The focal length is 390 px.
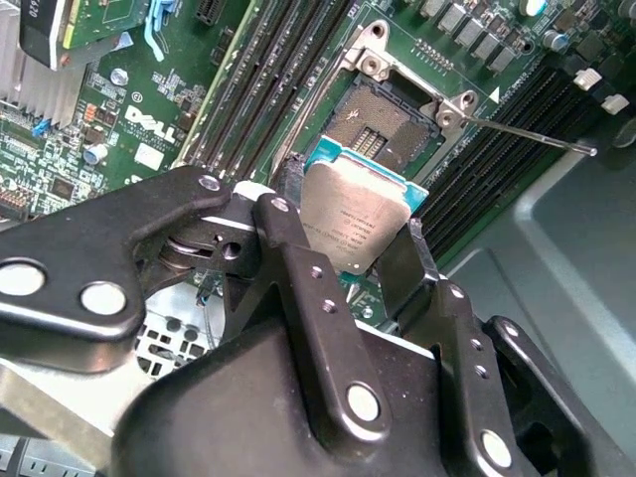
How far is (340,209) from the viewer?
144 mm

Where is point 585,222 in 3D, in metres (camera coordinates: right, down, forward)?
(0.128, -0.007, 0.186)

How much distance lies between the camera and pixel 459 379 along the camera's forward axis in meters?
0.081

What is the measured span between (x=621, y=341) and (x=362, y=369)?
0.440 feet

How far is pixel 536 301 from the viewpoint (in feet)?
0.606

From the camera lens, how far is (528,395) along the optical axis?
0.099 meters

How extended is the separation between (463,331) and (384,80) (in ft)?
0.429

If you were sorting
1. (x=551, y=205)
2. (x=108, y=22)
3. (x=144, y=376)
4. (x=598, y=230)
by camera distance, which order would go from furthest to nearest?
(x=551, y=205)
(x=598, y=230)
(x=108, y=22)
(x=144, y=376)

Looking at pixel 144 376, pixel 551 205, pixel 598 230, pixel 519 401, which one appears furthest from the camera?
pixel 551 205

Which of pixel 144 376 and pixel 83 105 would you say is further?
pixel 83 105

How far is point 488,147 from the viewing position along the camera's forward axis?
8.08 inches

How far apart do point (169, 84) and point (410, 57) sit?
116 mm

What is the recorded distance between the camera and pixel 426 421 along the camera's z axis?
0.241ft

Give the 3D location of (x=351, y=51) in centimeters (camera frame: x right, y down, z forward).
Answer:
(1.6, -8.4, 17.8)

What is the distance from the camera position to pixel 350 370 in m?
0.065

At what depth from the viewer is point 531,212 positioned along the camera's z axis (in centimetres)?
21.6

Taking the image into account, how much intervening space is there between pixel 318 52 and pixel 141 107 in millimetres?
92

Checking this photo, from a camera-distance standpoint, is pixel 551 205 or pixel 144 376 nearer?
pixel 144 376

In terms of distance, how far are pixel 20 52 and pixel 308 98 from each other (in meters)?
0.130

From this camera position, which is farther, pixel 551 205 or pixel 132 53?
pixel 551 205

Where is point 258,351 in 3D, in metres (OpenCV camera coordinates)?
(-0.010, 0.020, 0.068)

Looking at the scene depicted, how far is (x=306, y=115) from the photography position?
0.196 m

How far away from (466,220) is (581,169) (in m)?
0.062
